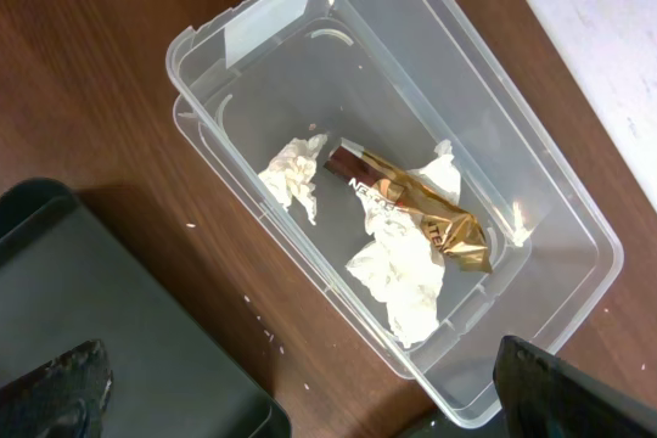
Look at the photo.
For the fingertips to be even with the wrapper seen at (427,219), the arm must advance 22.6 centimeters.
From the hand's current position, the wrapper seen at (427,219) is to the right.
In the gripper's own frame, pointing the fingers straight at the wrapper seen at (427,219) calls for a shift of 10.1 centimeters right and 7.2 centimeters down.
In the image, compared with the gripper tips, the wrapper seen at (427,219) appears higher.
